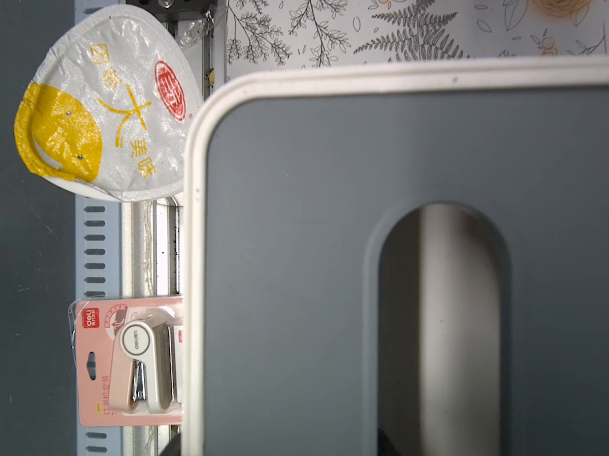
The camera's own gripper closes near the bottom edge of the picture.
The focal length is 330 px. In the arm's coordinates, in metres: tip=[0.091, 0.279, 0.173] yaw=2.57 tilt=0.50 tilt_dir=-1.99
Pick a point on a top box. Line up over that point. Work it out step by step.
Top box: at (283, 272)
Where the gripper would land: (276, 451)
Gap right in the picture ≈ 0.002 m
Gap up in the picture ≈ 0.048 m
Picture right, in the arm's axes = (cos(yaw), sin(yaw)) = (cos(2.57), sin(2.57)) = (-0.841, 0.541)
Picture up, in the arm's axes = (-sin(yaw), cos(yaw)) = (-0.541, -0.841)
Move = gap right × picture right + gap up × picture up = 0.002 × (-0.841, 0.541) + 0.048 × (-0.541, -0.841) = (-0.028, -0.039) m
Goal = tip + move = (0.091, 0.279) + (-0.028, -0.039) = (0.063, 0.240) m
Distance to move = √((-0.028)² + (-0.039)²) = 0.048 m
Lined up before the move (within 0.02 m)? 0.048 ≥ 0.02, so no
